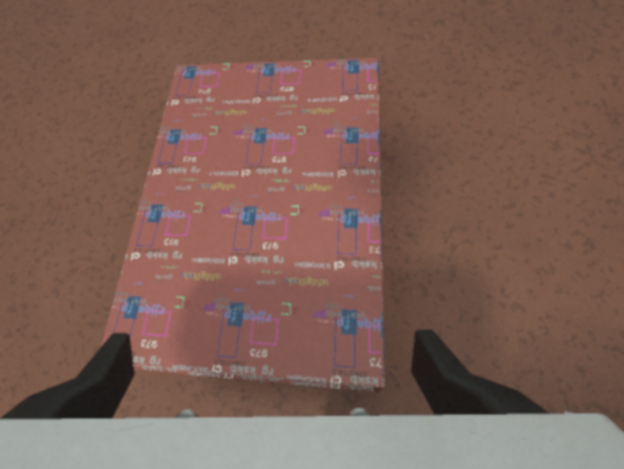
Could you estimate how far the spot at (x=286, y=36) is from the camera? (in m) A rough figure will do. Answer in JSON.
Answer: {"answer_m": 0.30}
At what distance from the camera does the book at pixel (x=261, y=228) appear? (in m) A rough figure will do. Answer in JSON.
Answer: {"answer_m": 0.21}
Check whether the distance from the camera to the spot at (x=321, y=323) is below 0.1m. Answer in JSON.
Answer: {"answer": false}
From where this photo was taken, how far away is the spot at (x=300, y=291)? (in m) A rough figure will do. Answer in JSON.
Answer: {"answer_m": 0.19}
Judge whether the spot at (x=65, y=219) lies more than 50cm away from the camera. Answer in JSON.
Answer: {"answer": false}
